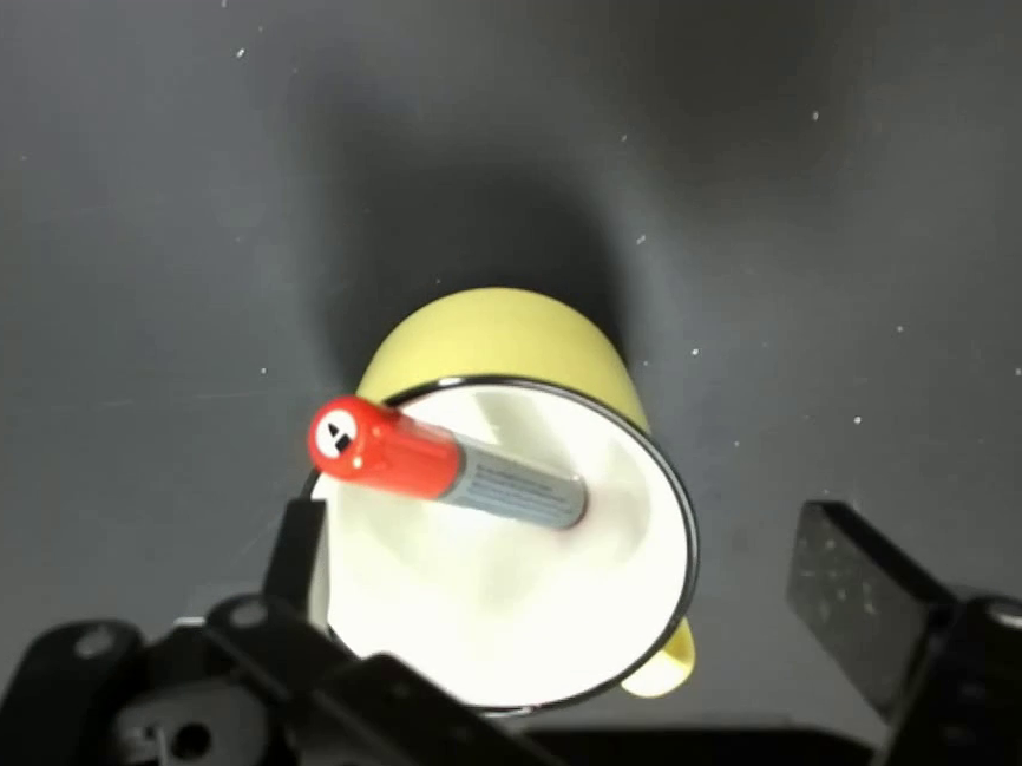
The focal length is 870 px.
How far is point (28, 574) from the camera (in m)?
0.336
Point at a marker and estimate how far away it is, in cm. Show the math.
Location: (392, 452)
Edge pixels: (437, 500), (458, 435)
Span in the image = √((458 - 437)² + (500 - 435)²) = 68 px
Actual span ≈ 1.5 cm
Distance from the camera = focal length × actual span / span in the image = 870 × 1.5 / 68 = 19.2 cm
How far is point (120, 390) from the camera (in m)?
0.295
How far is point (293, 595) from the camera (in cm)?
12.4
